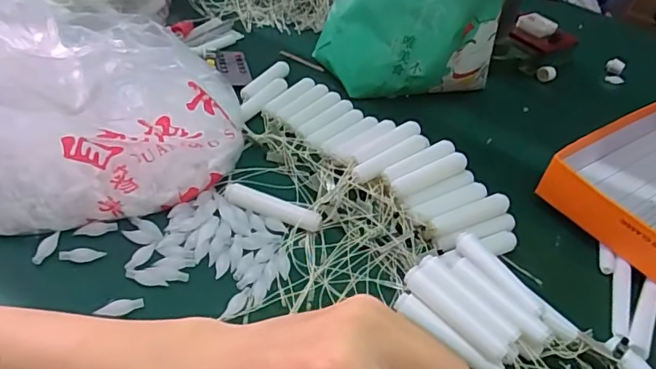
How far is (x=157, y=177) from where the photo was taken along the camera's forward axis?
46.3 centimetres

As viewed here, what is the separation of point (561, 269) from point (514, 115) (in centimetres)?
25.8

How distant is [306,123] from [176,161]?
0.167 metres

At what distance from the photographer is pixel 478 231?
48.2cm

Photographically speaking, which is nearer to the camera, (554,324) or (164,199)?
(554,324)

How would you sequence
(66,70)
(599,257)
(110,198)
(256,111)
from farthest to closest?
(256,111)
(599,257)
(110,198)
(66,70)

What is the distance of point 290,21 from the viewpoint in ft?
2.645

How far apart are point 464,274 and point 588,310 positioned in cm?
12.8

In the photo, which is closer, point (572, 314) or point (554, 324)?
point (554, 324)

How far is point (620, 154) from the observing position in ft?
1.999

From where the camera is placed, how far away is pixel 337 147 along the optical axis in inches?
21.31

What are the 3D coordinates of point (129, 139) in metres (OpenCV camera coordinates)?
(-0.171, -0.039, 0.451)

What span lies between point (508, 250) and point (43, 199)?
0.402m

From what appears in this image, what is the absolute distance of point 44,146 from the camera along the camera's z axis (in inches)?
16.84

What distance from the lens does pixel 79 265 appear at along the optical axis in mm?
411

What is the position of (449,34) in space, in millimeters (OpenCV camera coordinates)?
(134, -166, 578)

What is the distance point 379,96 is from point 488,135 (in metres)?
0.143

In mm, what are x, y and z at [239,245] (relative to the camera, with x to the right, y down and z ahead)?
(-76, 52, 445)

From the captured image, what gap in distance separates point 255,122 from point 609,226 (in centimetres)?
37.5

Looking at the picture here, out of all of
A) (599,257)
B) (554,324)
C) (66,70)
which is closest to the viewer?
(66,70)

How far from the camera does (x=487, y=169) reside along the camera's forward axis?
58.2 centimetres

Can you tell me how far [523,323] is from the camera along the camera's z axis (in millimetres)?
386

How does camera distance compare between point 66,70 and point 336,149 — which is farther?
point 336,149
